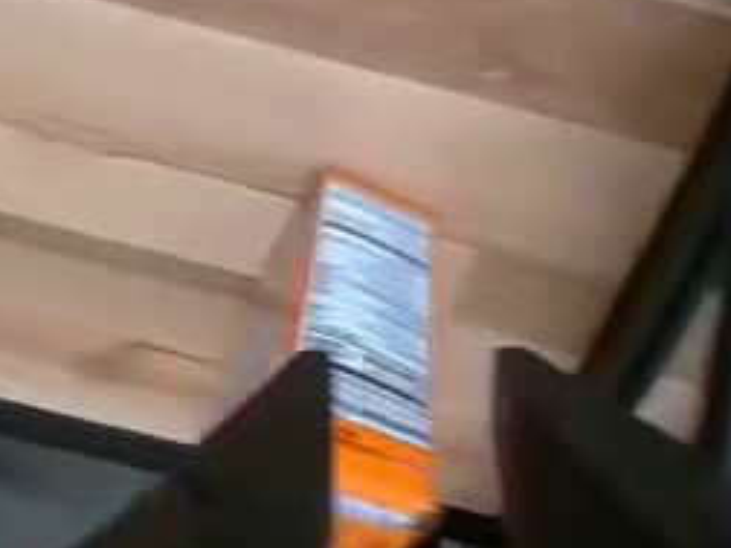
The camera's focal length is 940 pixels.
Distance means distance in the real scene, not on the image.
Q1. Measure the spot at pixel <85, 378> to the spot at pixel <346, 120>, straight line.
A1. approx 6.2 inches

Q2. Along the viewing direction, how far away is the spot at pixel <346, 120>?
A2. That's 11.5 inches.

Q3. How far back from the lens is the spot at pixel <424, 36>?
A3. Around 10.7 inches.

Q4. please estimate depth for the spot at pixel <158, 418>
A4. The spot at pixel <158, 418> sits about 14.9 inches away.

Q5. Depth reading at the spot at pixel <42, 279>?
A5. Its depth is about 13.4 inches.

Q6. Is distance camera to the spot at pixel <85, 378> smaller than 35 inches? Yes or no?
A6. Yes

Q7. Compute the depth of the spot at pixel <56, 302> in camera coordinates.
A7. I'd estimate 13.6 inches.

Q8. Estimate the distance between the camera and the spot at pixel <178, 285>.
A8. Depth: 13.2 inches.

